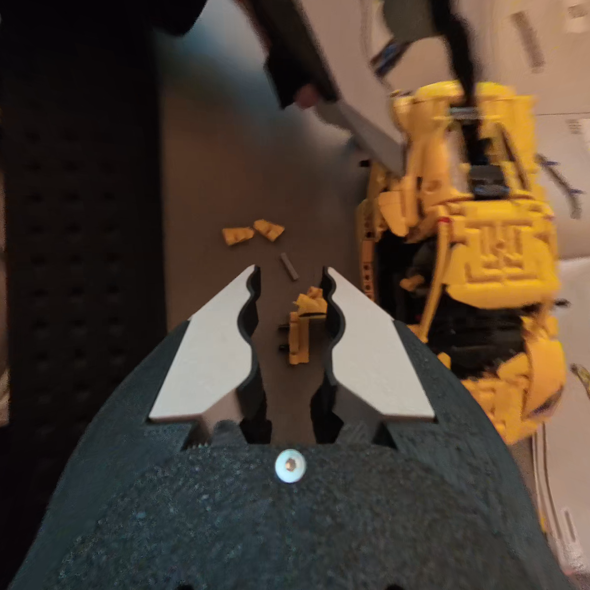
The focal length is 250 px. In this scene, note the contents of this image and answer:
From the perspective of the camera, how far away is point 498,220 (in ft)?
0.470

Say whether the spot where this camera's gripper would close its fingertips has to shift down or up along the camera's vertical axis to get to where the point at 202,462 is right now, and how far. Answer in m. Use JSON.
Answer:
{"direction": "down", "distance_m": 0.049}

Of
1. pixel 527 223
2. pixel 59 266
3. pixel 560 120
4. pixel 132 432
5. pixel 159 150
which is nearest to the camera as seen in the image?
pixel 132 432

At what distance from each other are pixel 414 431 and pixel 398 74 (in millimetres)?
277

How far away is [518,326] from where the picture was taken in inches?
6.58

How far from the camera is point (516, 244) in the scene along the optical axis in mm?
146

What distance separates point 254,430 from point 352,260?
0.511 feet

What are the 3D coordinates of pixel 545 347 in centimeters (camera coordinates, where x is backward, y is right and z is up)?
(-16.6, 16.8, -3.5)

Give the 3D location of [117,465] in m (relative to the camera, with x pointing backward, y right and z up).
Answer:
(-0.053, -0.038, -0.037)

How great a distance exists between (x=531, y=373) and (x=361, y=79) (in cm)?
20.6

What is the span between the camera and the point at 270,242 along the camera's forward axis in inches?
7.93

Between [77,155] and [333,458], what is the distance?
0.239 metres

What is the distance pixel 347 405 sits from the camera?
0.070 meters

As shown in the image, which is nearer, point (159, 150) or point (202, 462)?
point (202, 462)

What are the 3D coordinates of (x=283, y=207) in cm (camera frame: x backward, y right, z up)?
(-20.3, -0.9, 7.2)

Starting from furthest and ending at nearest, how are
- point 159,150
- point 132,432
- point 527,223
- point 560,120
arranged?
1. point 560,120
2. point 159,150
3. point 527,223
4. point 132,432

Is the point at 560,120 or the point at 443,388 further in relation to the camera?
the point at 560,120

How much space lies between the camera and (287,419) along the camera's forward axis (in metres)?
0.197

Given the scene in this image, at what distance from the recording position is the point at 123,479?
51 millimetres

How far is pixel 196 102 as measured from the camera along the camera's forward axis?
0.200 meters

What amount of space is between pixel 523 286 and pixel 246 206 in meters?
0.193

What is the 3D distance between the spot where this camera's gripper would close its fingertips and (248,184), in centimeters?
9.7

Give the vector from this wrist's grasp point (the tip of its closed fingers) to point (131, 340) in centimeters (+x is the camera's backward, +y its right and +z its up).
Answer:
(-2.0, -11.3, -4.7)

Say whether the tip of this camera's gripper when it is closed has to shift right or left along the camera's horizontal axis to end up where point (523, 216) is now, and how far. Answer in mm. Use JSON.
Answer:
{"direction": "right", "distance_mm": 134}

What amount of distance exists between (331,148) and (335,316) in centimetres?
16.9

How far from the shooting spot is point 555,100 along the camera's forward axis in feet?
0.710

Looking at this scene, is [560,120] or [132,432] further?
[560,120]
